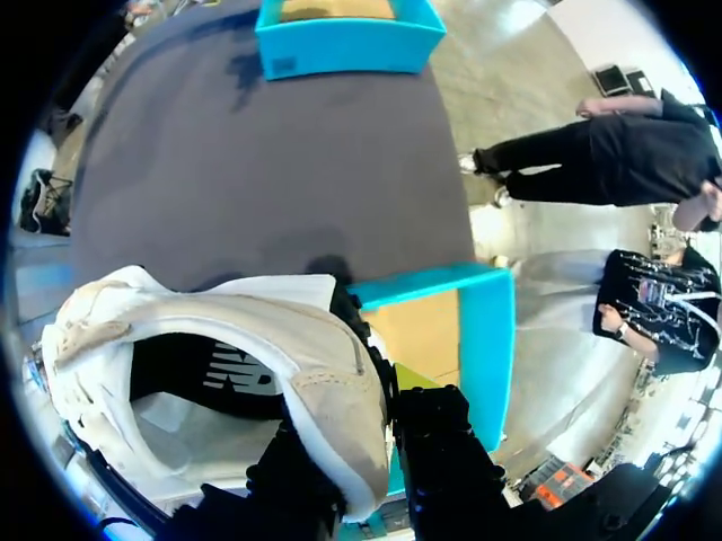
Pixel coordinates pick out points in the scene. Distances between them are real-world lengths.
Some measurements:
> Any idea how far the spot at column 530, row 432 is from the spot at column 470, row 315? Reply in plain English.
Straight-line distance, the spot at column 530, row 432 to the spot at column 470, row 315: 108.3 inches.
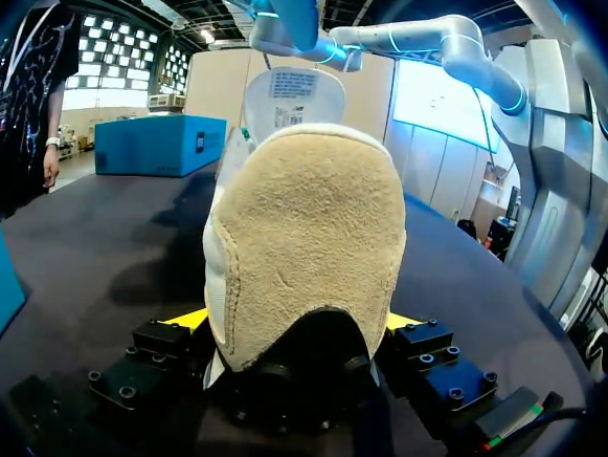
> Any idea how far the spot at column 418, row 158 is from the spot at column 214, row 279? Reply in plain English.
Straight-line distance, the spot at column 418, row 158 to the spot at column 214, row 279: 102.9 inches.
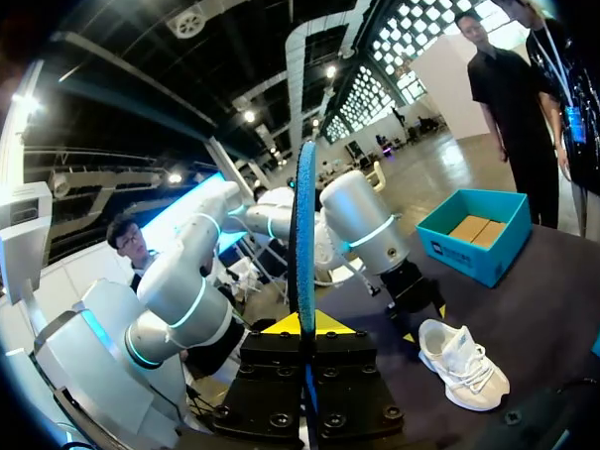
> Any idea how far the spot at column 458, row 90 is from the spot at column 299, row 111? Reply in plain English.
Straight-line distance, the spot at column 458, row 90 to the spot at column 299, row 111: 212.6 inches.
